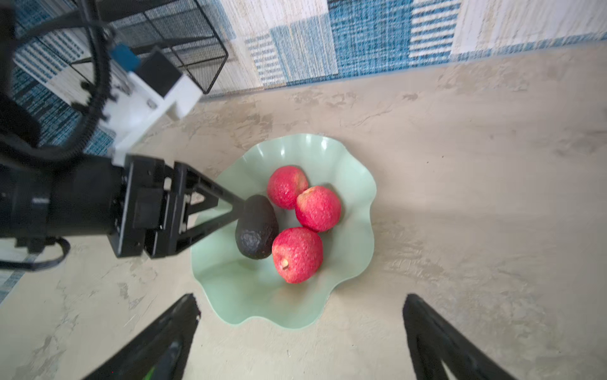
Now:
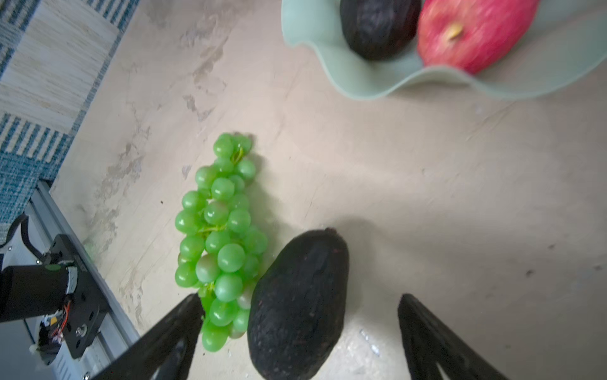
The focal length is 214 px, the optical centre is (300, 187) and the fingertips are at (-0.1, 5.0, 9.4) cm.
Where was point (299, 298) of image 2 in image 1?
out of view
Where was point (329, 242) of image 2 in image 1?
out of view
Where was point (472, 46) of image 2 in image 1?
[294, 273]
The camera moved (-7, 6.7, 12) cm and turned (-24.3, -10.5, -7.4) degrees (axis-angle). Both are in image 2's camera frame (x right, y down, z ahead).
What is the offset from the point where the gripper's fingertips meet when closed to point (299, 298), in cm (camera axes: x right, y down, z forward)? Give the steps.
Same point in image 1: out of view, so can't triangulate
Estimated depth ≈ 12.1 cm
Right of the camera ≈ 0.0 cm
Down from the camera ≈ 5.9 cm
From the fingertips = (right, down, depth) − fingertips = (0.0, 5.9, 12.1) − (-0.1, 5.0, 9.4) = (0.1, 0.9, 2.7) cm
Would closing now pinch that exact spot? no
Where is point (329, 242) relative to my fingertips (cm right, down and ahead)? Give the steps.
Same point in image 1: out of view, so can't triangulate
Estimated depth ≈ 13.5 cm
Right of the camera ≈ 1.9 cm
Down from the camera ≈ 3.2 cm
From the fingertips = (right, down, depth) − fingertips = (1.9, 3.2, 13.5) − (-0.1, 5.0, 9.4) = (2.0, -1.8, 4.1) cm
Would closing now pinch that exact spot? no
